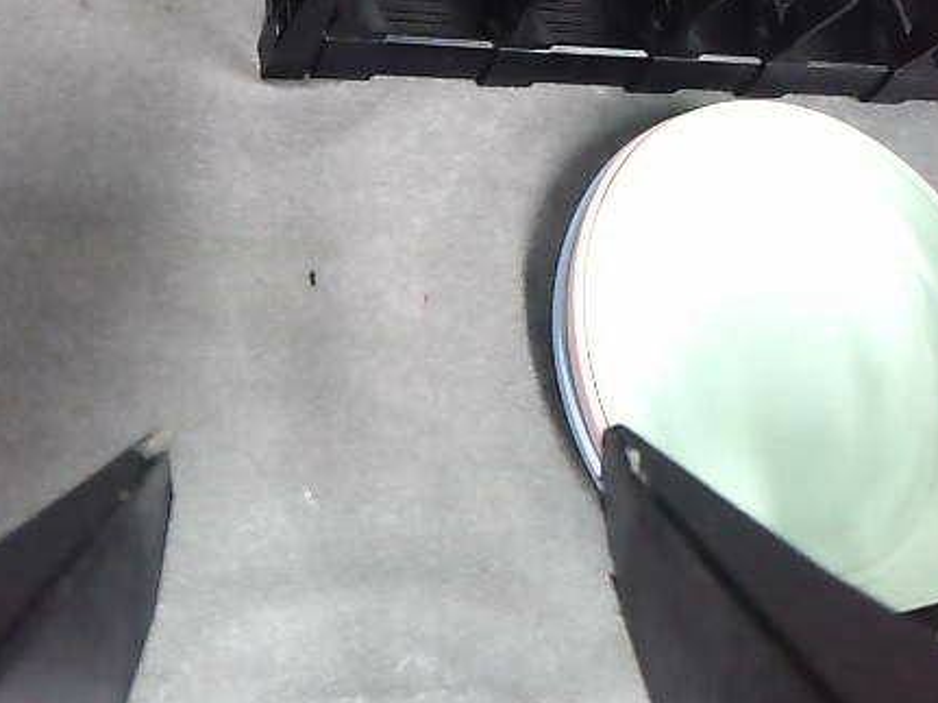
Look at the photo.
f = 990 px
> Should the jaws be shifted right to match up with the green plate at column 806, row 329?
yep
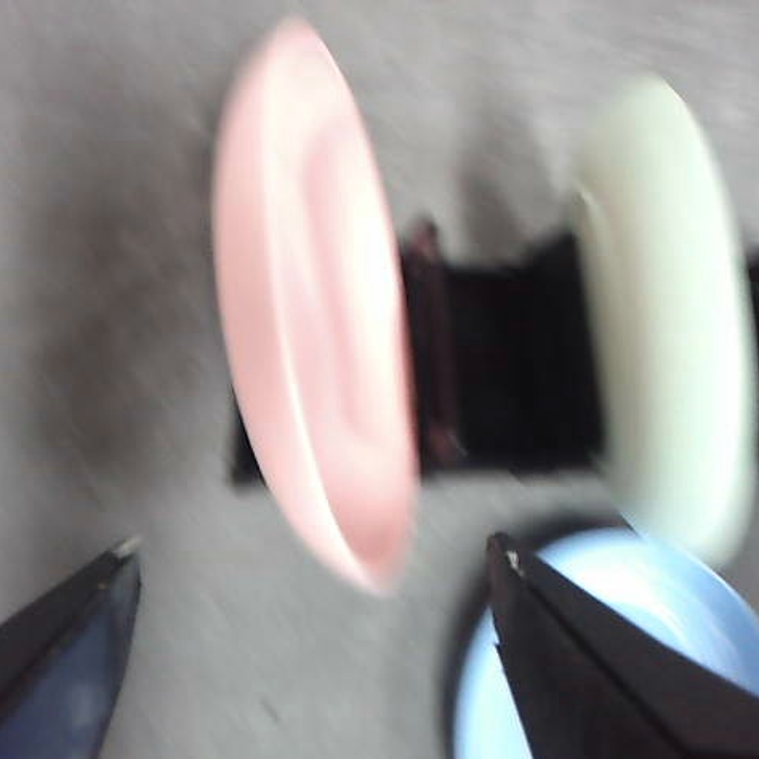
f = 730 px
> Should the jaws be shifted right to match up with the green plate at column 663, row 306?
yep
